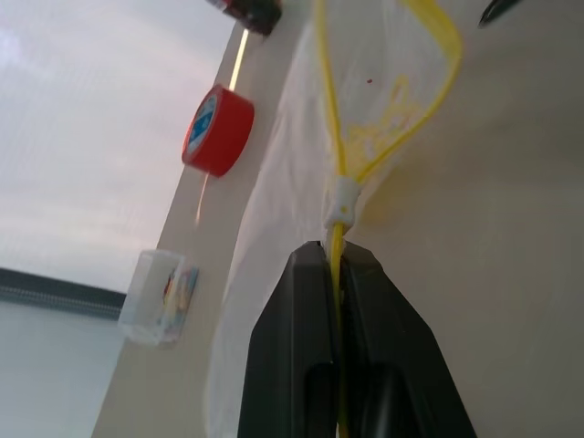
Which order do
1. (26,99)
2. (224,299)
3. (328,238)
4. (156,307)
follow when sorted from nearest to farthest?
(328,238)
(224,299)
(156,307)
(26,99)

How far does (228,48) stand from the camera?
62.2 cm

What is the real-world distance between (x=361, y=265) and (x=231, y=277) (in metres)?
0.264

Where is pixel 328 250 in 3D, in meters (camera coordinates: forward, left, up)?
(0.085, -0.009, -0.007)

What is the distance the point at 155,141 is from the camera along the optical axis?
770 millimetres

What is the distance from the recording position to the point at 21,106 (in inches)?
25.61

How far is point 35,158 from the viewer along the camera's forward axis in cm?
67.3

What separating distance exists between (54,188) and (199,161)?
44.9 cm

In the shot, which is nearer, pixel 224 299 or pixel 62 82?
pixel 224 299

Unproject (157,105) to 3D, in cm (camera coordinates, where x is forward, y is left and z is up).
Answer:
(76.2, 28.7, 25.1)

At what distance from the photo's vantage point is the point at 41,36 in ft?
2.131

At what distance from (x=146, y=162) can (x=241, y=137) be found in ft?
1.430

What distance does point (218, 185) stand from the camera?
0.445 metres

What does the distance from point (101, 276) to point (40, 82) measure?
39.2 cm

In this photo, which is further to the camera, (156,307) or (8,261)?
(8,261)

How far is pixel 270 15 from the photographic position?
457 millimetres

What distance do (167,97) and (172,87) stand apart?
26 millimetres

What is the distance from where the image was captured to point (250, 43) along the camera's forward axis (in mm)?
534

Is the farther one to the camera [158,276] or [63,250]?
[63,250]

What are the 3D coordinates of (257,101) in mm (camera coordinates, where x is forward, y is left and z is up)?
(429, 41, 145)

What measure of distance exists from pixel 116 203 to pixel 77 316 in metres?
0.241

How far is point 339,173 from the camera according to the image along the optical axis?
0.100 meters

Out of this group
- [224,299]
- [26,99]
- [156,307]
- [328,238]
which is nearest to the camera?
[328,238]
